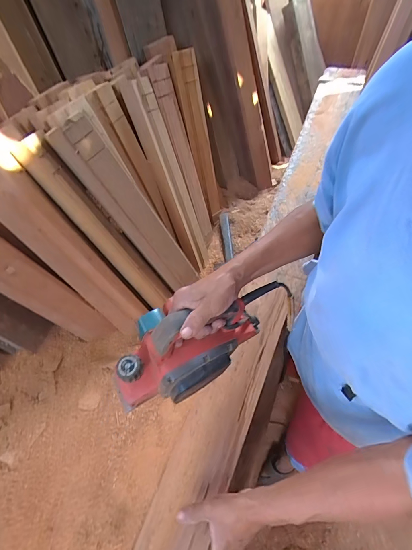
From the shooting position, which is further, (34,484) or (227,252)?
(227,252)

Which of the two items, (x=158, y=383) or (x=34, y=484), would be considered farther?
(x=34, y=484)

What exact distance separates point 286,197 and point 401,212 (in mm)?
846

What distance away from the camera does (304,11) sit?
185.9 cm

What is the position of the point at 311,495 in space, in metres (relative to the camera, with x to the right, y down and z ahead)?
(0.148, 0.310, 0.423)

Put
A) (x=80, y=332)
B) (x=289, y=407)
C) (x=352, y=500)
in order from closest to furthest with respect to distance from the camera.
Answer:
1. (x=352, y=500)
2. (x=80, y=332)
3. (x=289, y=407)

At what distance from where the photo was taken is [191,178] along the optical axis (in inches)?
46.26

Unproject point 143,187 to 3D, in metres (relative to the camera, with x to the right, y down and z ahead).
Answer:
(-0.186, -0.260, 0.891)

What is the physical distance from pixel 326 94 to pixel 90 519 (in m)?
1.73

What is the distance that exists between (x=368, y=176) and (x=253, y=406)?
0.49 metres

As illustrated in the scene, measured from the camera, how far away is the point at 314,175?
108.9 centimetres

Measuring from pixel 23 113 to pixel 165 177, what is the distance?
436 mm

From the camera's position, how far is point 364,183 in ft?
0.91

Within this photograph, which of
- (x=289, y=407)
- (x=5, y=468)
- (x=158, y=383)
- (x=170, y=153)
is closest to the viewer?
(x=158, y=383)

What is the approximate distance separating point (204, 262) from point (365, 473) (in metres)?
0.89

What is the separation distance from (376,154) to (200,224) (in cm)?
99.9

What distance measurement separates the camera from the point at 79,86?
0.78 metres

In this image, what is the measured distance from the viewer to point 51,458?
2.263 feet

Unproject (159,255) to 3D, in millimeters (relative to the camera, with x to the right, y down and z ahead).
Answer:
(-146, -60, 947)

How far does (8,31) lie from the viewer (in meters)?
0.64

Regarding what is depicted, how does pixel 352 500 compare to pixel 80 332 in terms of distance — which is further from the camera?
pixel 80 332

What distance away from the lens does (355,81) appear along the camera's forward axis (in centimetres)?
140.9

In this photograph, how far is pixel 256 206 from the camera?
4.820 ft
